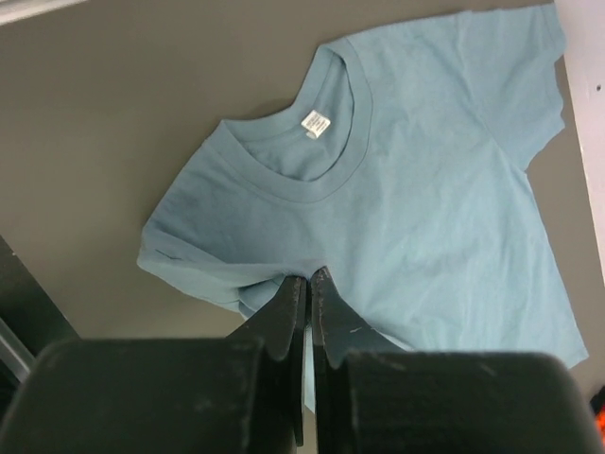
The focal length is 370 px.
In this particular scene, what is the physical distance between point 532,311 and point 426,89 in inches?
15.45

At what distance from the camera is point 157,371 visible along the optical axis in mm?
32

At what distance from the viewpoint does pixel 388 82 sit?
403mm

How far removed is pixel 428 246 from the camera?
1.501ft

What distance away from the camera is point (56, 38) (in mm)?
269

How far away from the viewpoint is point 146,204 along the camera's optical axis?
12.20 inches

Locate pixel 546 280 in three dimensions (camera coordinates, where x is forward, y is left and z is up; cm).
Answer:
(58.3, -38.2, -8.4)

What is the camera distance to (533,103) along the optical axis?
520 millimetres

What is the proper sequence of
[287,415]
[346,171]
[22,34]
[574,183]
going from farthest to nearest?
[574,183] > [346,171] > [22,34] > [287,415]

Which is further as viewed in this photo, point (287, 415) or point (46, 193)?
point (46, 193)

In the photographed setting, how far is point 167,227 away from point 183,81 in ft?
0.408

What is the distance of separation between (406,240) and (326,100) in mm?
187

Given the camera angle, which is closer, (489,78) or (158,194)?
(158,194)

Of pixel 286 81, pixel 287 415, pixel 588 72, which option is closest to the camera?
pixel 287 415

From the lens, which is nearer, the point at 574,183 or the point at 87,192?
the point at 87,192

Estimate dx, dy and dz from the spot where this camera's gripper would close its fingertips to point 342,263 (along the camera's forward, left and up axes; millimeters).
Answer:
(253, -37, -20)

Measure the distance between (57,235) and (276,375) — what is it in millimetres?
305

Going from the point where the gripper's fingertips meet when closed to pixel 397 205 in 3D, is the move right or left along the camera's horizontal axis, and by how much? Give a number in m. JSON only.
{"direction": "right", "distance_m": 0.103}

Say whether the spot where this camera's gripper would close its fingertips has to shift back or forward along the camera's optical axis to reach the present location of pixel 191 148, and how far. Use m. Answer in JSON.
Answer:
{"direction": "forward", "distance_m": 0.171}

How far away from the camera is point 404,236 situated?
43.8cm

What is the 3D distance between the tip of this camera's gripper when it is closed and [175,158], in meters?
0.216

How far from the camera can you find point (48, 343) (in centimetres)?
29.1

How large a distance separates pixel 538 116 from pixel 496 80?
10.3cm

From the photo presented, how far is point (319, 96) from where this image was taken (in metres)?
0.367

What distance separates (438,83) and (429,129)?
55mm

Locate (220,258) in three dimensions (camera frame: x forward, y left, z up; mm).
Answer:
(342, 80, -29)

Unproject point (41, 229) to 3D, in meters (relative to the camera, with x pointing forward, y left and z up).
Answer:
(0.279, 0.203, -0.001)
